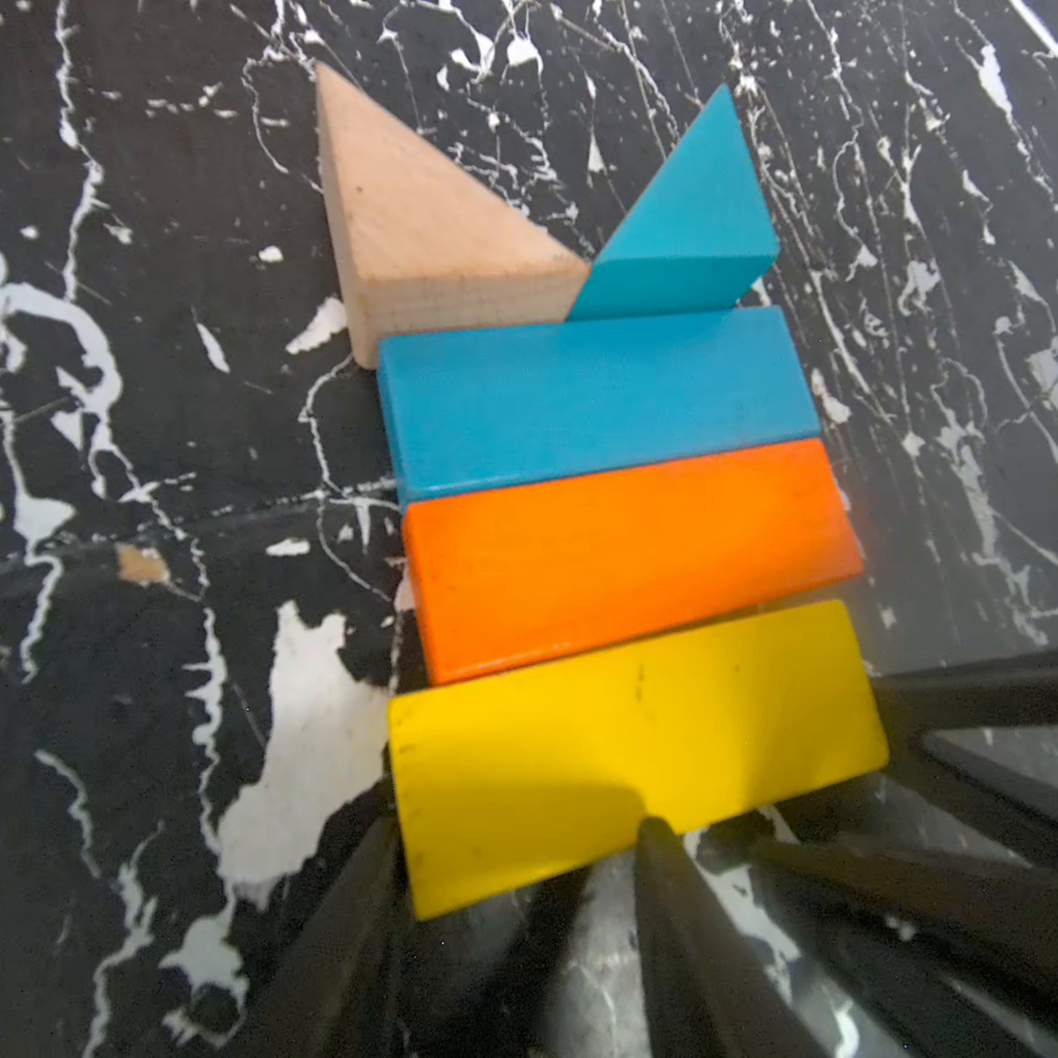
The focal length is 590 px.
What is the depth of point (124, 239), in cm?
11.3
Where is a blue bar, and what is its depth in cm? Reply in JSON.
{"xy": [510, 406], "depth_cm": 9.4}
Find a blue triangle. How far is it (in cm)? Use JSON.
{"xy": [693, 248], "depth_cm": 9.5}
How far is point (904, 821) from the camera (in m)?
0.124
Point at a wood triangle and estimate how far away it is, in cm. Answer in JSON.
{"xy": [446, 262], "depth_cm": 8.4}
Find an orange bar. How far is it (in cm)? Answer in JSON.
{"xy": [563, 567], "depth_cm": 9.1}
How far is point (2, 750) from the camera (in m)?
0.089
